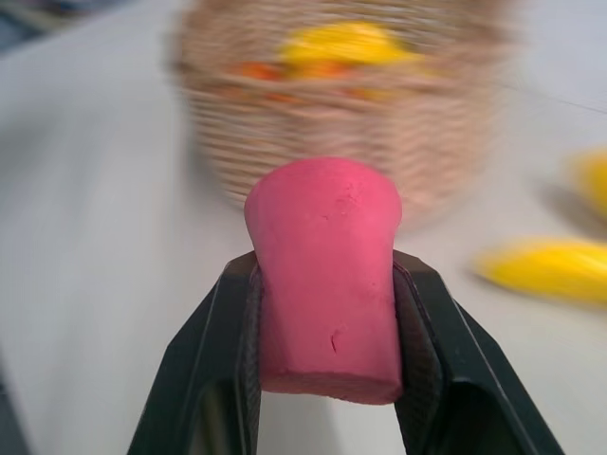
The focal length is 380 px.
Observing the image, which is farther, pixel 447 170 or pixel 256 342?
pixel 447 170

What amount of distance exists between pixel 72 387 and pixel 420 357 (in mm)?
203

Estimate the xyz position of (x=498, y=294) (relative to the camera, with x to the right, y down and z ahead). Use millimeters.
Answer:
(100, 34, 187)

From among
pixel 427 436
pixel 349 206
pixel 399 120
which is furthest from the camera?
pixel 399 120

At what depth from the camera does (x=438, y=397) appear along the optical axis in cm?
5.8

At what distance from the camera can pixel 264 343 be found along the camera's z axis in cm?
7.4

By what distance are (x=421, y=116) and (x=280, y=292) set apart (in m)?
0.12

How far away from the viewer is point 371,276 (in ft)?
0.25

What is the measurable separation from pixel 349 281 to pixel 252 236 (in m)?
0.03

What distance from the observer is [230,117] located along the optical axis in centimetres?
17.9

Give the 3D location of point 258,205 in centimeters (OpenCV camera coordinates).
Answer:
(-1.0, -0.6, 9.5)

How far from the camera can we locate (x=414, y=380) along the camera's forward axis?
6.5 cm

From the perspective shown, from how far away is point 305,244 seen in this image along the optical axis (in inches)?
3.13

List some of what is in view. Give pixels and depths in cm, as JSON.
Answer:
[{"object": "pink block", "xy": [324, 285], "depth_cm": 7.4}]

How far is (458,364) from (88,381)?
0.20 meters

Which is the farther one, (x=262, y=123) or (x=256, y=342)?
(x=262, y=123)

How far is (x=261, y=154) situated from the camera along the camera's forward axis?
0.625 ft

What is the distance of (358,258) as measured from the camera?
0.08 metres
